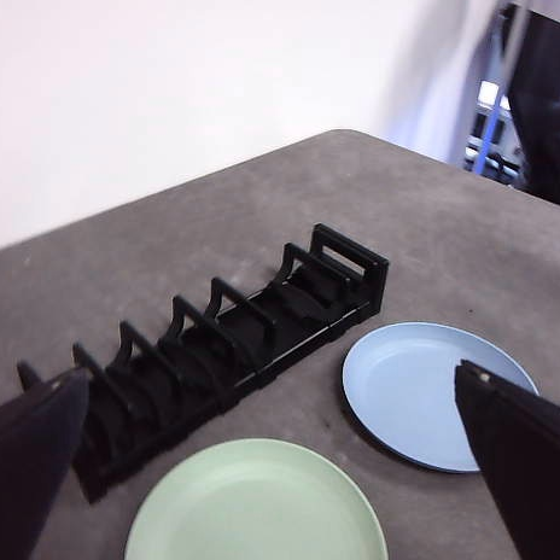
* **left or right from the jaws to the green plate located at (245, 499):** Left.
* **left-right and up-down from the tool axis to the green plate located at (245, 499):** 2.3 cm left and 28.2 cm down.
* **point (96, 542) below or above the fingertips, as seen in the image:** Below.
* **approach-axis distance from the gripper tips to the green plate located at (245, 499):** 26.4 cm.
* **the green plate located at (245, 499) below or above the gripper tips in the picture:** Below.
